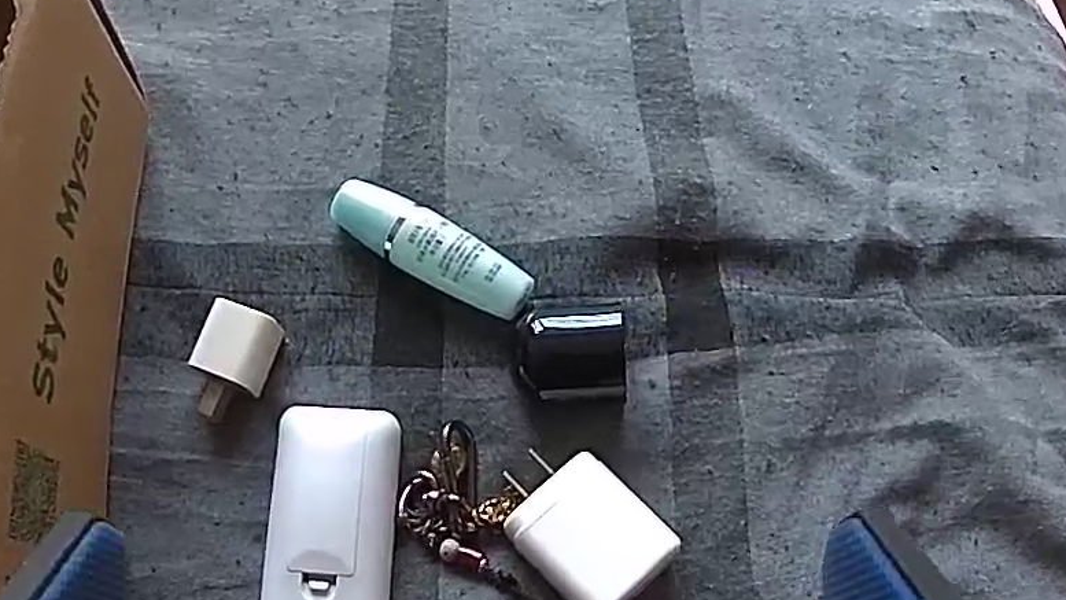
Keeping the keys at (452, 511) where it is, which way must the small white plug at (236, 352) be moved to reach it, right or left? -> right
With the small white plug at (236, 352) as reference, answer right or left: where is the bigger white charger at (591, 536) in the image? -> right
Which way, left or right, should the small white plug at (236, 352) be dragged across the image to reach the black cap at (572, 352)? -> right
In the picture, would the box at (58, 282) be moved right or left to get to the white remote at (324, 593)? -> right
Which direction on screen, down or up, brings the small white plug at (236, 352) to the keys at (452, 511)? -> down
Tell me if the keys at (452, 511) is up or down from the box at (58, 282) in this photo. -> down
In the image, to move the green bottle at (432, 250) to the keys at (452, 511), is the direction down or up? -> down
